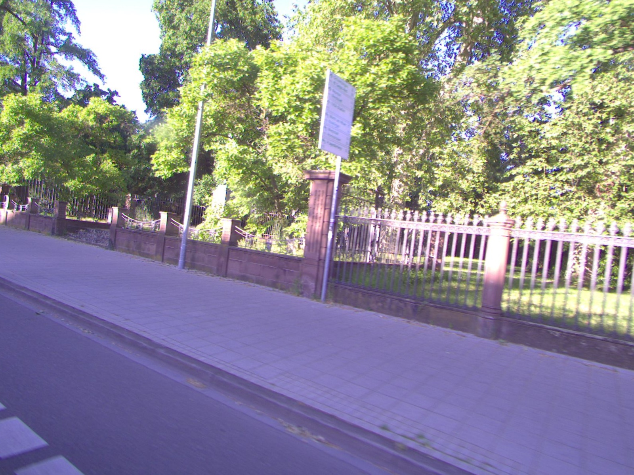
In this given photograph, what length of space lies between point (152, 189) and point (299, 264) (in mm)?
38004

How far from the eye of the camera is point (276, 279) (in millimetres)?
9558

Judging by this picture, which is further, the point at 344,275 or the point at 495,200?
the point at 495,200

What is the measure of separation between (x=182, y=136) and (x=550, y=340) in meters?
10.5

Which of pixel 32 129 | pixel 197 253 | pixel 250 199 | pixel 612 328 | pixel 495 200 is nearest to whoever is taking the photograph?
pixel 612 328

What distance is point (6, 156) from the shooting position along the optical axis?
784 inches

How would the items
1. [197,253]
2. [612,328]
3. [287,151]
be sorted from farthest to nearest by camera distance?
[197,253], [287,151], [612,328]

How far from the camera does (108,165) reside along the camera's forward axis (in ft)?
83.7

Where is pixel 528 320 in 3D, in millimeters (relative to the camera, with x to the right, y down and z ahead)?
(3506, 1320, 6313)

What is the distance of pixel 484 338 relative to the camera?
6.50m

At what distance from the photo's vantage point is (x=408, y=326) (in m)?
6.91

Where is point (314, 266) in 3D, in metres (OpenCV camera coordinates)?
(-0.06, 0.62, 8.76)

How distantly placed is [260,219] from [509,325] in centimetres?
1233

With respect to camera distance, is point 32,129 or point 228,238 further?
point 32,129

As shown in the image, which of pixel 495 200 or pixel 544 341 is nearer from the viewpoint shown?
pixel 544 341

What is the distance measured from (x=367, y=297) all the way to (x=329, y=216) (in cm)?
193

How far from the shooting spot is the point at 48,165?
22.3 meters

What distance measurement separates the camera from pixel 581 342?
19.0ft

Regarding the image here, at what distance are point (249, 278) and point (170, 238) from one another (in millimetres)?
3624

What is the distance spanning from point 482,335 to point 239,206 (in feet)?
35.9

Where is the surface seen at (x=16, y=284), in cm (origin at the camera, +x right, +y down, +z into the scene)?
(-540, 81, 724)

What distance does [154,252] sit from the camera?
12.8 m

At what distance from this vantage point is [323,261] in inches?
343
